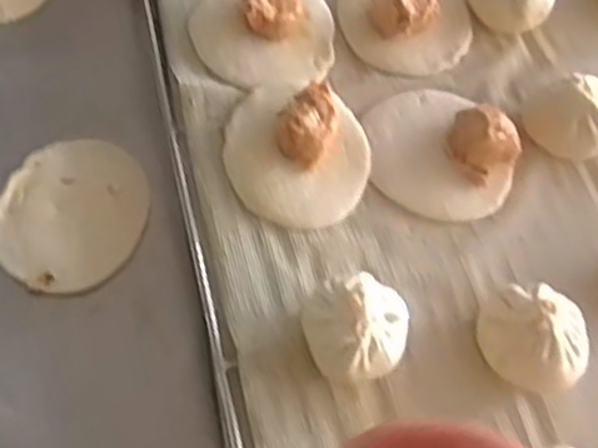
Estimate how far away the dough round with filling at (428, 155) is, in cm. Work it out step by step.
Edge pixels: (371, 153), (520, 153)
Physical span ≈ 9.0 cm
Apparent span = 520 - 371 = 149 px
Focal length ≈ 860 px
Depth = focal length · physical span / apparent span = 860 · 9.0 / 149 = 51.9 cm
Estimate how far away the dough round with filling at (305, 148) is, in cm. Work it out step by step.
Edge pixels: (222, 156), (371, 156)
Physical span ≈ 8.9 cm
Apparent span = 371 - 222 = 149 px
Depth = focal length · physical span / apparent span = 860 · 8.9 / 149 = 51.4 cm
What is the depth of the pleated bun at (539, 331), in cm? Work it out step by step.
Edge pixels: (475, 338), (588, 338)
Physical span ≈ 6.1 cm
Apparent span = 588 - 475 = 113 px
Depth = focal length · physical span / apparent span = 860 · 6.1 / 113 = 46.4 cm
